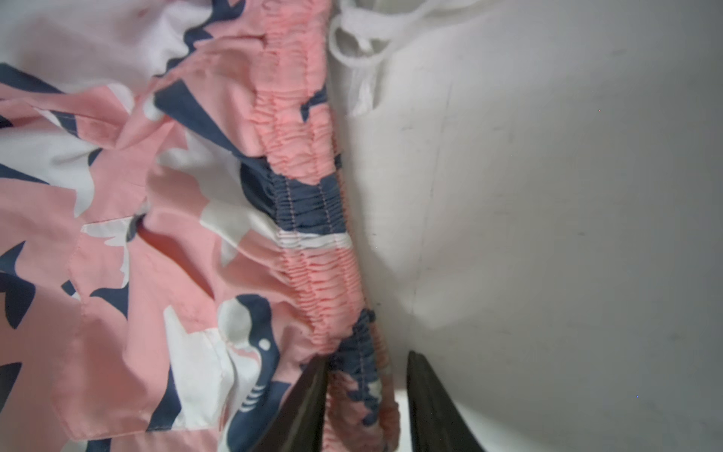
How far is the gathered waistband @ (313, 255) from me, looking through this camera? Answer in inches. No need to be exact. 4
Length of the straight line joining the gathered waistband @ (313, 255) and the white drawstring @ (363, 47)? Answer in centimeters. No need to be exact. 7
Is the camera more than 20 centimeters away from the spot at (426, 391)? no
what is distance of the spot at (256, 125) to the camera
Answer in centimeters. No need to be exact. 9
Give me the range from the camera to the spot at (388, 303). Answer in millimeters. 98
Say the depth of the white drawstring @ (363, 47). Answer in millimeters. 82
